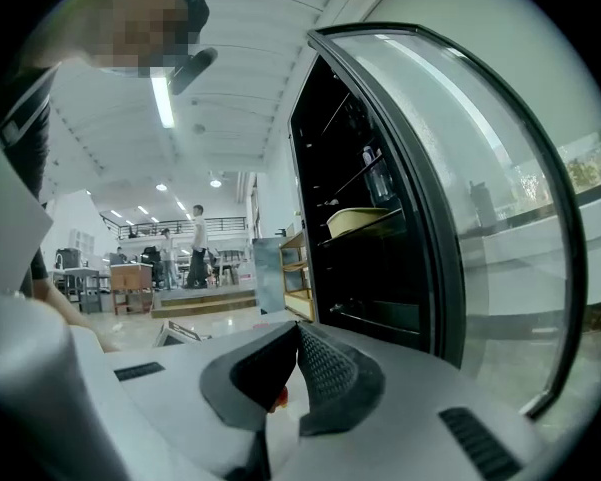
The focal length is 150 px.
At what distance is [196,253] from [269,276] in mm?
1706

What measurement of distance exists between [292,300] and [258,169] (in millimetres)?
2929

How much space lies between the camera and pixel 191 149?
93.04 inches

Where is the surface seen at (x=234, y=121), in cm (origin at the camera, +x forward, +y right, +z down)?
(210.6, -113.2, -206.9)

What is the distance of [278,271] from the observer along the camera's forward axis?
63.34 inches

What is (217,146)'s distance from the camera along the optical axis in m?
2.523

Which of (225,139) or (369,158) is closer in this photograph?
(369,158)

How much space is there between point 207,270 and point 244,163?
2.367 metres

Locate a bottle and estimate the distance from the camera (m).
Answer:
[374, 178], 0.514 m

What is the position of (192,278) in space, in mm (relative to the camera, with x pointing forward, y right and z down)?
(2325, -1950, 674)

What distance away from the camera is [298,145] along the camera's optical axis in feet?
1.760

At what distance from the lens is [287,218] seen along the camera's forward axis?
214.4cm

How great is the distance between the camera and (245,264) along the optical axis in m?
2.442

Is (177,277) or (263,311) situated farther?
(177,277)

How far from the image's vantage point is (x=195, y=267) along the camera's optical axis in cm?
235.1

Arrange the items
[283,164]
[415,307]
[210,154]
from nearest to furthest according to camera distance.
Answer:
[415,307], [283,164], [210,154]

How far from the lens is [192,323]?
1.256m

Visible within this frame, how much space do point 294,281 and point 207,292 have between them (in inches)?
62.27
